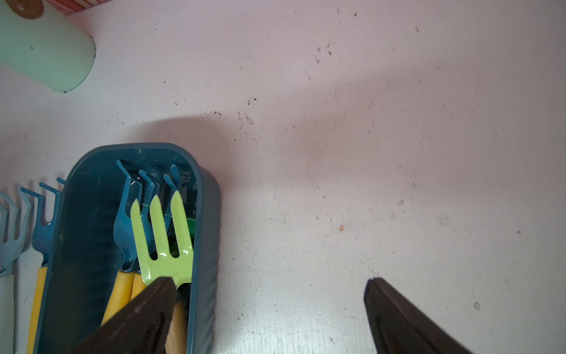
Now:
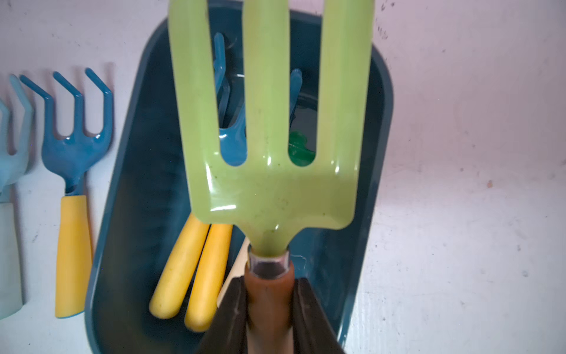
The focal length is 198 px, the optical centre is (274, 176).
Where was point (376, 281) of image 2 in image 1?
[257, 321]
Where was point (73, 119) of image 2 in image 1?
[53, 210]
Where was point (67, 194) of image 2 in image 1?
[42, 265]
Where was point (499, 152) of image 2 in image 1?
[346, 200]
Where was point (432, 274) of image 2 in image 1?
[302, 313]
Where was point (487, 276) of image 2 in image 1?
[349, 312]
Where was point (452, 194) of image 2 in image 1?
[312, 239]
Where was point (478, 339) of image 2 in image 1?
out of view
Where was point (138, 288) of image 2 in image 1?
[76, 335]
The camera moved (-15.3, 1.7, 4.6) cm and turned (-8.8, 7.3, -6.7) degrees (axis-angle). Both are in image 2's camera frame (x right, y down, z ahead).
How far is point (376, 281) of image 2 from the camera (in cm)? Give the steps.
In image 1: (257, 321)
Lens distortion: small, but non-square pixels can throw off triangulation
Estimated depth: about 17.9 cm
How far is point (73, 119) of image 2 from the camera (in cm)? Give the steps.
In image 1: (53, 210)
Lens distortion: small
Corrected for the turn = (53, 210) rotated by (8.8, -7.3, 6.7) degrees = (-13, 151)
Shift in x = -13 - 73 = -86 px
Pixels from centre = -13 - 274 = -287 px
Depth = (focal length * move right - pixels from centre * move ahead) / shift = (198 * (-15.3) - (-287) * 4.6) / (-86) = (-3029.4 - (-1320.2)) / (-86) = -1709.2 / (-86) = 19.9 cm
